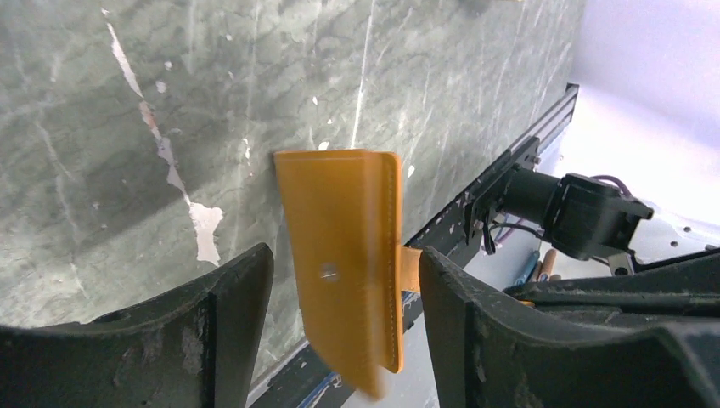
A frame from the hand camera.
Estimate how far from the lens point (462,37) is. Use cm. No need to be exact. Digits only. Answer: 30
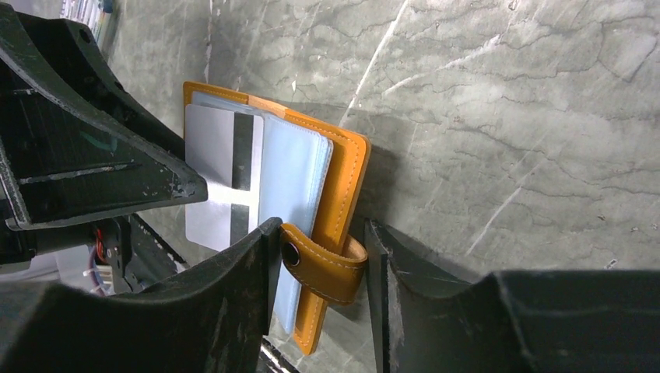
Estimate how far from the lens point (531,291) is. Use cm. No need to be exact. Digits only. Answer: 3
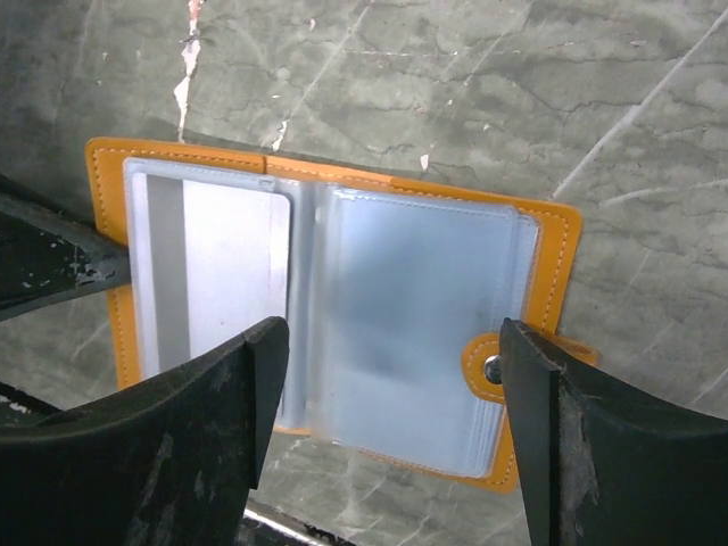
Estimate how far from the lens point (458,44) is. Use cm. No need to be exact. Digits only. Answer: 14
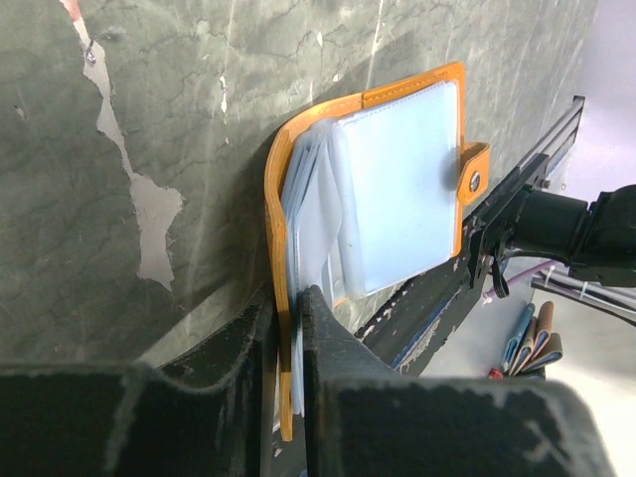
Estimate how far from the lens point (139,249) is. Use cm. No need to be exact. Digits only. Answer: 12
